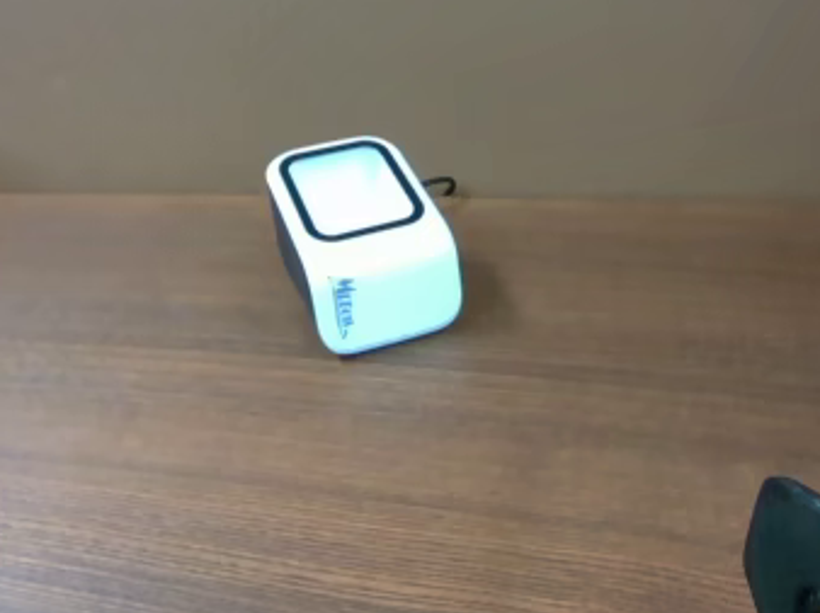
Right now, the white barcode scanner is 34.8 centimeters from the gripper tips.
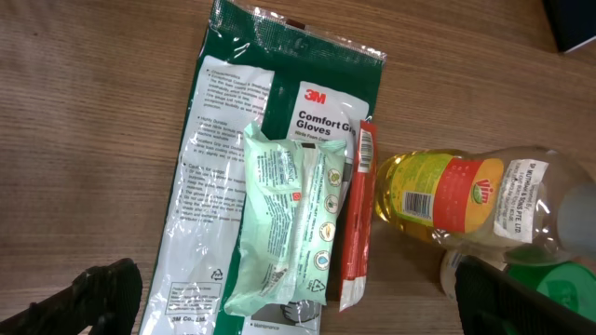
Right now, the pale green wipes pack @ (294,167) is 10.5 centimeters from the gripper tips.
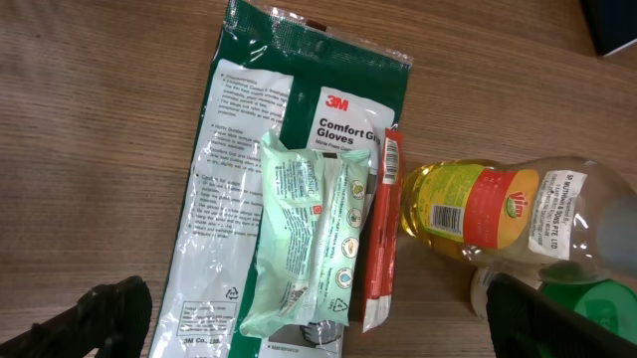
Right now, the pale green wipes pack @ (315,180) is 10.4 centimeters from the gripper tips.
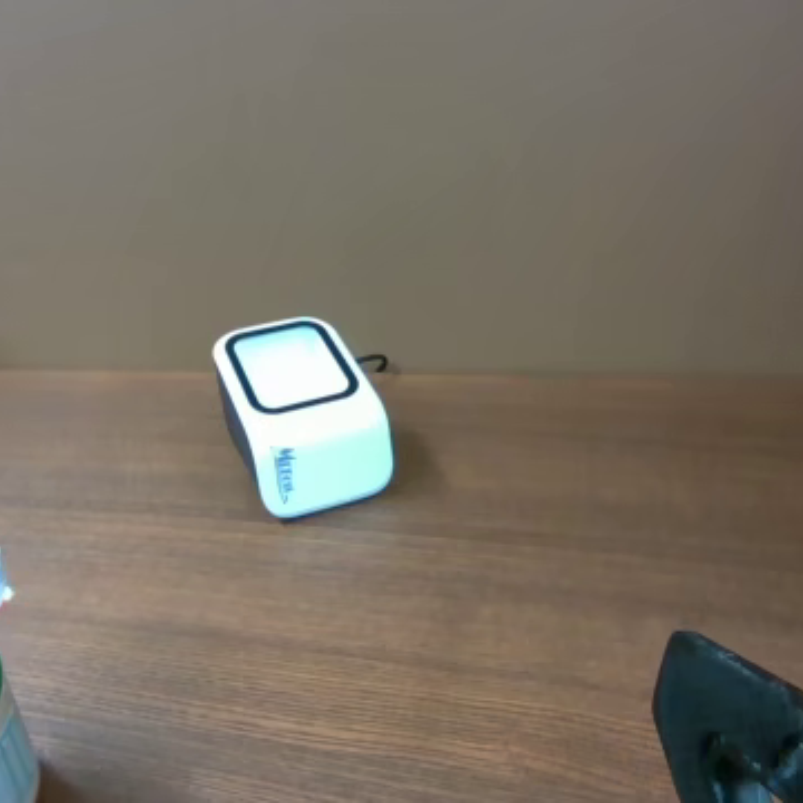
Right now, the white barcode scanner is 34.8 centimeters from the gripper tips.
